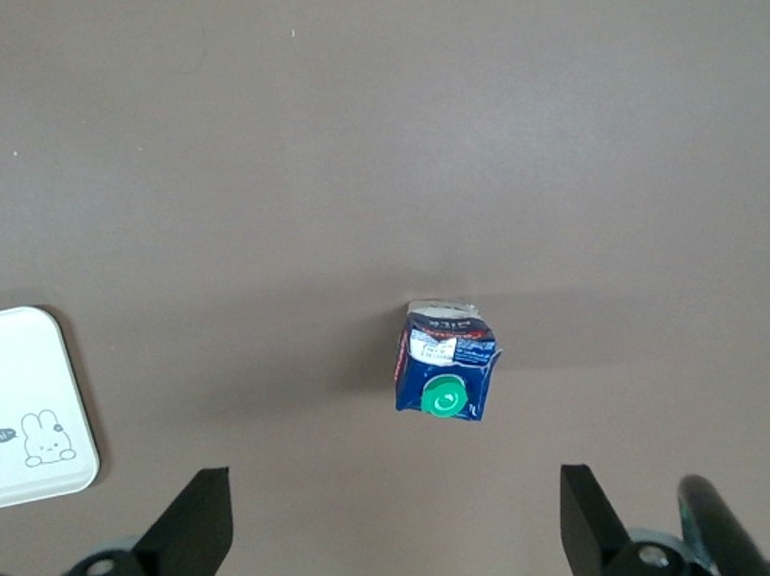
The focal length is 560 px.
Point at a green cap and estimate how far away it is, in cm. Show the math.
Pixel: (444, 393)
Endpoints: (424, 395), (465, 395)
Size in the image = 465 - 424 = 41 px
Actual size ≈ 3.1 cm
Depth = focal length × actual size / size in the image = 560 × 3.1 / 41 = 42.3 cm
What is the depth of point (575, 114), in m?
0.59
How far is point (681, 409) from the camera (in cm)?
63.3
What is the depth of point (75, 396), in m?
0.63
